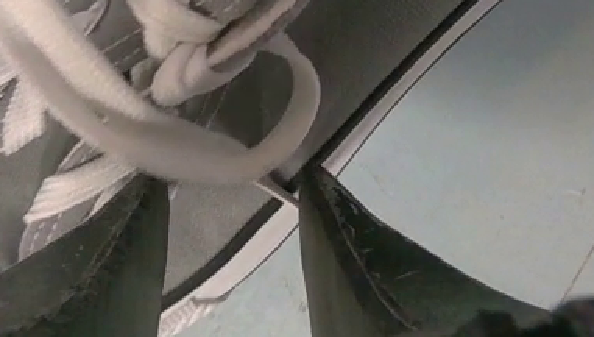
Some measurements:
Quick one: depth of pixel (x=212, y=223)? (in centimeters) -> 14.9
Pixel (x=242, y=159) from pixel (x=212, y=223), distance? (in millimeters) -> 27
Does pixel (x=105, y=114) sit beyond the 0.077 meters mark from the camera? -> yes
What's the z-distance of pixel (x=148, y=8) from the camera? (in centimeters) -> 11.1
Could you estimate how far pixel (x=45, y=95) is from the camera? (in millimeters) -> 114
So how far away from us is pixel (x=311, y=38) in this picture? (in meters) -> 0.129
